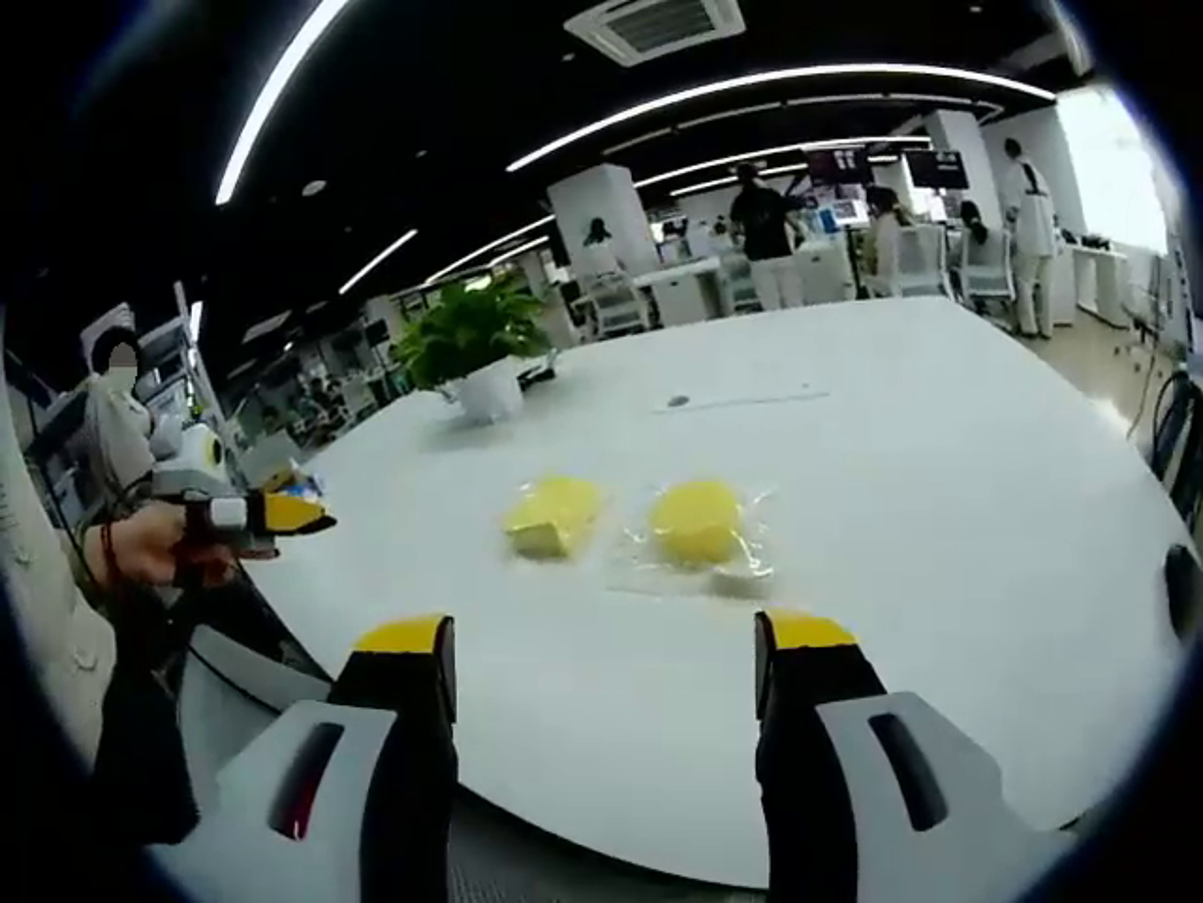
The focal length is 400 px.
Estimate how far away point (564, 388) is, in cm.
96.4
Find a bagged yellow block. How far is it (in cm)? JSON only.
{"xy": [549, 525], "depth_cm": 38.9}
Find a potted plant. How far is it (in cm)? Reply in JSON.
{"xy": [461, 347], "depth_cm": 77.2}
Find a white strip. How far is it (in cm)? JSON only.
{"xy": [608, 123], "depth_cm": 325.9}
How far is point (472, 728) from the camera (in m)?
0.235
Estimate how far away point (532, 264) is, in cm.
563.6
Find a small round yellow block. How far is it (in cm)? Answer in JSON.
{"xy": [696, 516], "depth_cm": 33.1}
